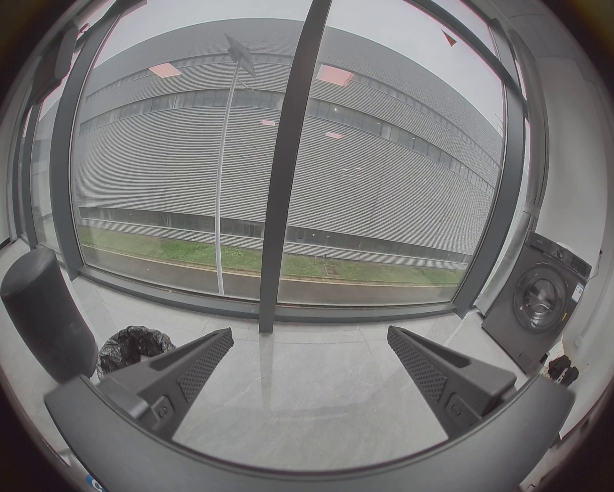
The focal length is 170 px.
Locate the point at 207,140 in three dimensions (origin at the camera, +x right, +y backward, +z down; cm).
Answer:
(-35.6, -48.2, -37.8)

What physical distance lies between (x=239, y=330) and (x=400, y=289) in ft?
2.970

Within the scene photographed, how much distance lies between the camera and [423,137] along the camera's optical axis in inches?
21.02

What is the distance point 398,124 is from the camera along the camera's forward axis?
509 millimetres

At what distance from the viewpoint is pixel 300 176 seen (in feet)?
1.899

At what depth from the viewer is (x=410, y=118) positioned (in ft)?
1.628

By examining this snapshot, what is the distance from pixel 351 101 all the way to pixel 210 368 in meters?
0.733

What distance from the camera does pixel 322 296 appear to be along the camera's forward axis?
84.0cm

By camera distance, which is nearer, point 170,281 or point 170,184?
point 170,184

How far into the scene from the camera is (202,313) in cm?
70.6

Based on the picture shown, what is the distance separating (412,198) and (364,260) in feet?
1.198

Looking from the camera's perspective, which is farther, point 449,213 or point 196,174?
point 449,213

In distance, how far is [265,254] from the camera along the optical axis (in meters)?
0.563

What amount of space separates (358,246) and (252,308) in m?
0.589

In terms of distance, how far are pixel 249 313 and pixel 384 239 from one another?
73.1cm

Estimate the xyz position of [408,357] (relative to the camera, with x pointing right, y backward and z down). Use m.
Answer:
(0.053, -0.067, 0.058)

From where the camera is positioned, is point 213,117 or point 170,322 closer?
point 213,117

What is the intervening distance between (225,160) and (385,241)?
0.751 m

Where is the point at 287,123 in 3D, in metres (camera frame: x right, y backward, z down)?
(-0.055, -0.406, -0.346)

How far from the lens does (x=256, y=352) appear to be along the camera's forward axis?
1.982 feet

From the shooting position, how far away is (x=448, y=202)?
26.60 inches
